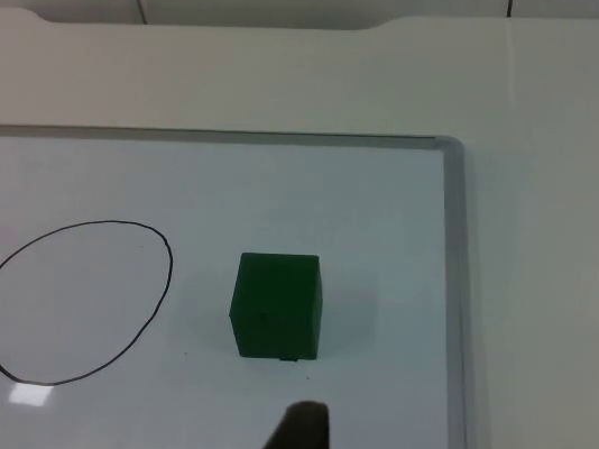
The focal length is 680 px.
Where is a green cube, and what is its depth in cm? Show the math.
Pixel: (277, 305)
Edges: (273, 358), (278, 253)
Size in the image = sqrt((278 - 273)**2 + (358 - 253)**2) = 105 px
True size ~ 6.6 cm
Distance from the camera = focal length * true size / size in the image = 680 * 6.6 / 105 = 42.7 cm
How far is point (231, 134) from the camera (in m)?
0.587
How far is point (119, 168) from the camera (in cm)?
56.2
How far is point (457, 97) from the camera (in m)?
0.621
